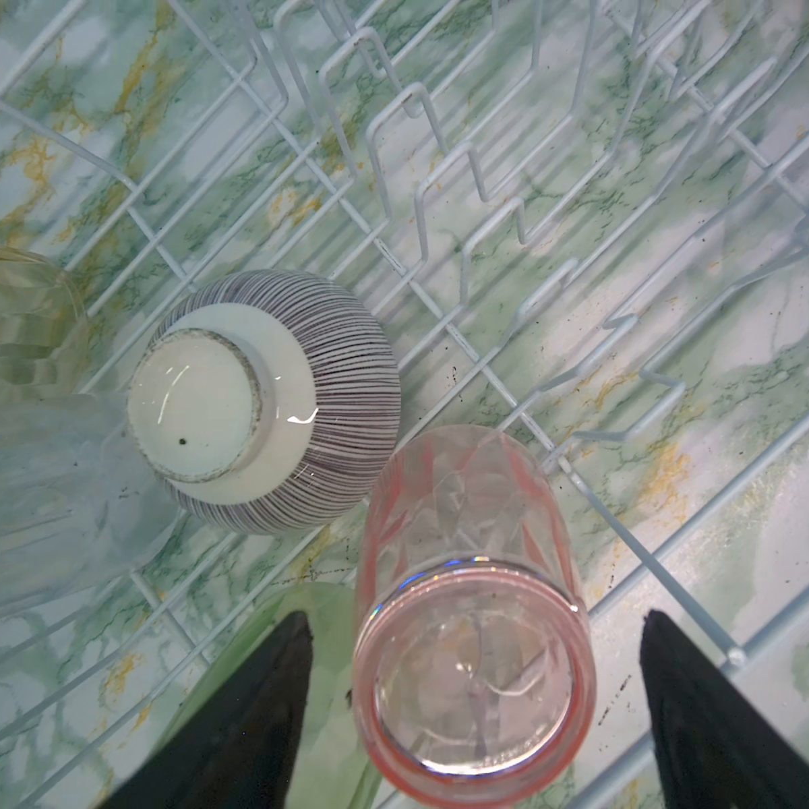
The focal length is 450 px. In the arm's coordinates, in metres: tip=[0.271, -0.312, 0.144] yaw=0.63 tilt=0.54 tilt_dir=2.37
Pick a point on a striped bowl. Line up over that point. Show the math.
Striped bowl: pixel (274, 399)
Spot straight below the gripper: (475, 597)
Error right in the image ≈ -0.073 m
Error up in the image ≈ 0.048 m
Image right, in the arm's axes = (cos(yaw), sin(yaw)) = (cos(0.63), sin(0.63)) = (0.808, 0.589)
Image up, in the arm's axes = (-sin(yaw), cos(yaw)) = (-0.589, 0.808)
Move = error right × image right + error up × image up = -0.073 × (0.808, 0.589) + 0.048 × (-0.589, 0.808) = (-0.087, -0.004) m
New position = tip + move = (0.271, -0.312) + (-0.087, -0.004) = (0.184, -0.316) m
Length of the move = √((-0.087)² + (-0.004)²) = 0.087 m
Lined up before the move (within 0.02 m)? 0.087 ≥ 0.02, so no
